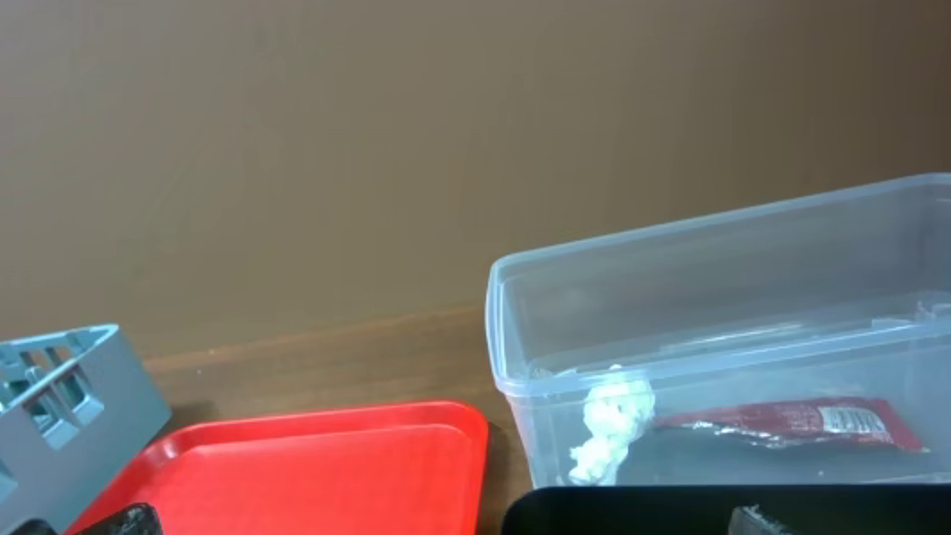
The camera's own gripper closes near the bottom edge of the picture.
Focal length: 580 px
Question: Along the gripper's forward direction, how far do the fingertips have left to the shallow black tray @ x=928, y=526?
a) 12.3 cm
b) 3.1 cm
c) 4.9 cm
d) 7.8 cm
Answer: a)

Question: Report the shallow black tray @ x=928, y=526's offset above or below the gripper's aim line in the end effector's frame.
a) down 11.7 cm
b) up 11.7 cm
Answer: a)

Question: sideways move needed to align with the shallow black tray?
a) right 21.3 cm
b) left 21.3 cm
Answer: a)

